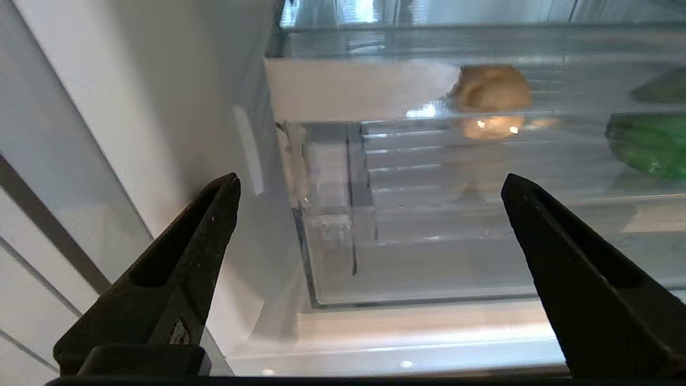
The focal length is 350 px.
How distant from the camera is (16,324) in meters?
0.182

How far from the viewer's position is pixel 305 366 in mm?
187

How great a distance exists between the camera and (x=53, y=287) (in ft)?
0.528

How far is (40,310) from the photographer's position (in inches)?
6.89

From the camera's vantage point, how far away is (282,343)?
0.599 feet
